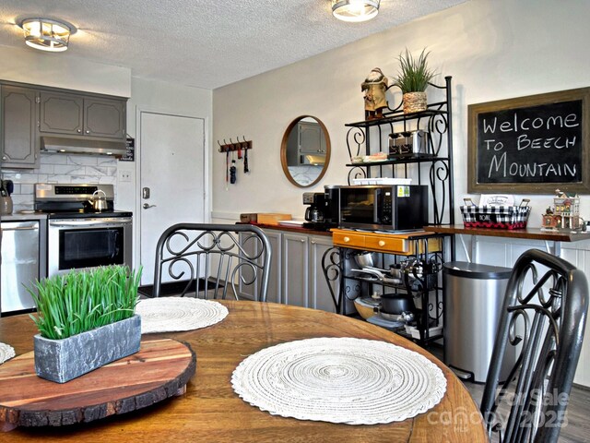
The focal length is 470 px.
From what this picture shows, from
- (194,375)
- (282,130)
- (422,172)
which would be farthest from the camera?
(282,130)

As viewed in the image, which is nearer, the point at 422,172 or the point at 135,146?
the point at 422,172

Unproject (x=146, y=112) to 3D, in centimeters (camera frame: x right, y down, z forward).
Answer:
(-169, -124, 529)

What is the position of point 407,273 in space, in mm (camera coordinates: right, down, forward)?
(694, 323, 2891)

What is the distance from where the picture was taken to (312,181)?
441 cm

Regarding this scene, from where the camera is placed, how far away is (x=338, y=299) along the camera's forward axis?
3562 mm

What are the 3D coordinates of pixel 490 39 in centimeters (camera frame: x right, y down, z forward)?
(126, -117, 301)

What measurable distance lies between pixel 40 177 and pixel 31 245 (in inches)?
32.9

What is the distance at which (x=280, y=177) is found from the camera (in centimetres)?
482

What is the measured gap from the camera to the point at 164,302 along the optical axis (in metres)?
1.48

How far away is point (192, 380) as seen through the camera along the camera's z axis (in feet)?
2.90

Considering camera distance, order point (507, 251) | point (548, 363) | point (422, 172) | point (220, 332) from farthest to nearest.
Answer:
1. point (422, 172)
2. point (507, 251)
3. point (220, 332)
4. point (548, 363)

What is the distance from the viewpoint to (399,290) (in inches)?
142

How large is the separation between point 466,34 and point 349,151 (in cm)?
126

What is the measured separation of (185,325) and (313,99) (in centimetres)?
347

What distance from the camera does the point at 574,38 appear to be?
2627mm

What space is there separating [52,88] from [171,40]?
1.37m

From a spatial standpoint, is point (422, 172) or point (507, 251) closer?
point (507, 251)

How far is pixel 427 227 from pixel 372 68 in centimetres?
156

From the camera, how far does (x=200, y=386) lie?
86cm

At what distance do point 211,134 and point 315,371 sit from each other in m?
5.20

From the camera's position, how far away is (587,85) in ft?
8.42

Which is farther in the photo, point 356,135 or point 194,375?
point 356,135
